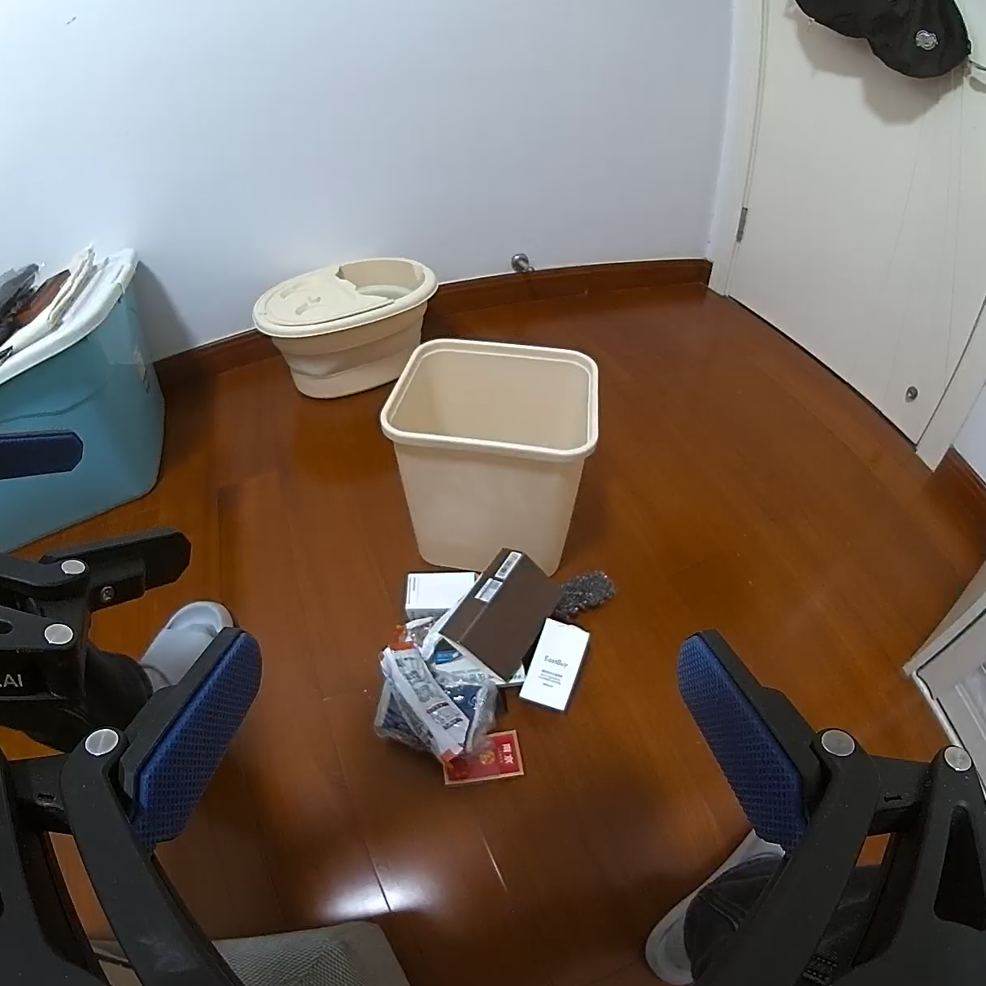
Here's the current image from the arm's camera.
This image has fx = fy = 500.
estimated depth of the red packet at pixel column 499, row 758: 50.3 centimeters
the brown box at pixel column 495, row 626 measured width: 9.6 centimeters
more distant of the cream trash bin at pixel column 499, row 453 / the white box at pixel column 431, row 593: The white box
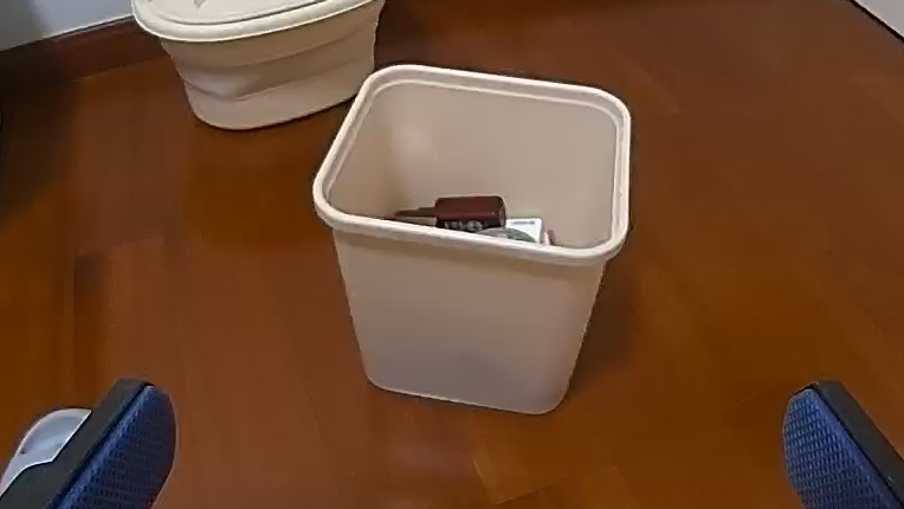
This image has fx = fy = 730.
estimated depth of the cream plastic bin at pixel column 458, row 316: 59.1 centimeters
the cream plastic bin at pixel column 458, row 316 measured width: 21.3 centimeters
